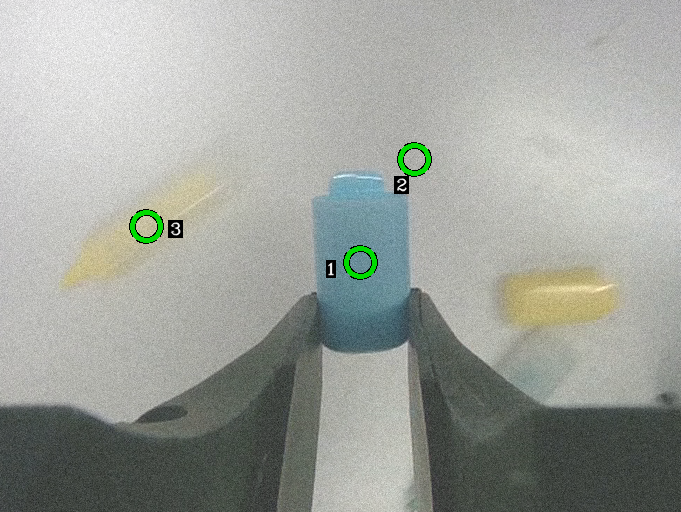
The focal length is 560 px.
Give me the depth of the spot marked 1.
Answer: about 0.131 m
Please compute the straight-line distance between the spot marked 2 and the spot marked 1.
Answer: about 0.122 m
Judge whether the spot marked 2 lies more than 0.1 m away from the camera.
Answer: yes
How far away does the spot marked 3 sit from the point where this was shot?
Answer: about 0.253 m
